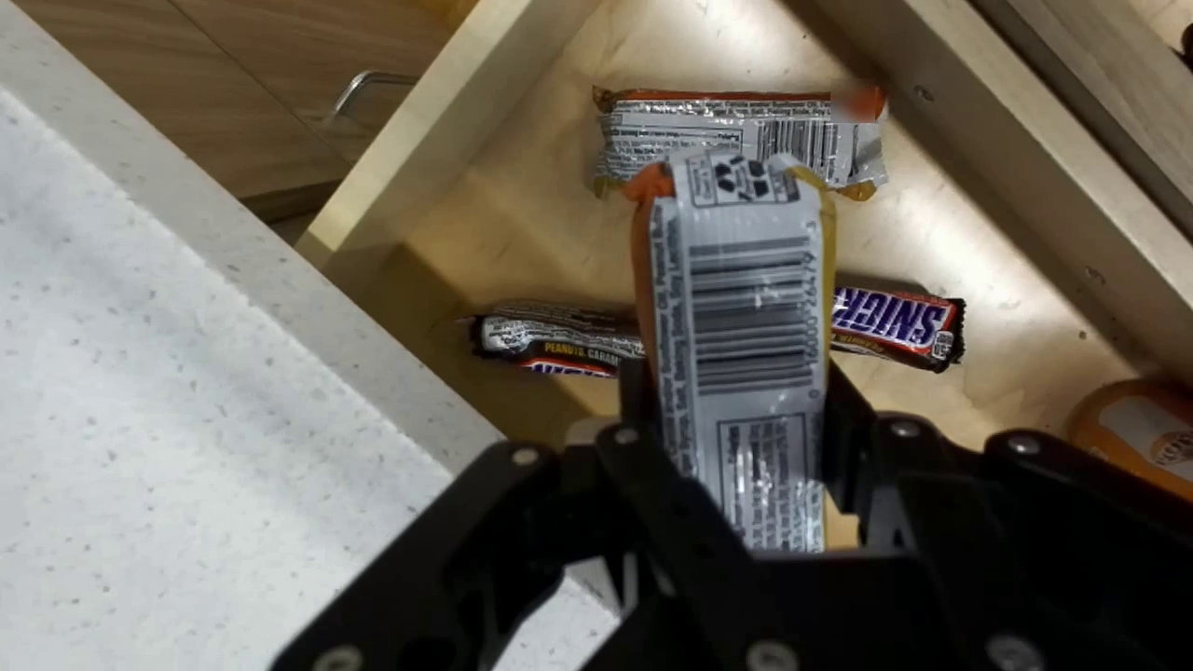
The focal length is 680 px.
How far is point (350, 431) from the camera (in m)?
0.20
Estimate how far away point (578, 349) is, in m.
0.31
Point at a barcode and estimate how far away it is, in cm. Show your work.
Pixel: (756, 320)
Opposite edges: (749, 243), (761, 389)
Size in pixels = √((761 - 749)² + (389 - 243)²) = 146 px
Real size ≈ 3.1 cm
Depth = focal length × real size / size in pixels = 680 × 3.1 / 146 = 14.4 cm
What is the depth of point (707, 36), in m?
0.30
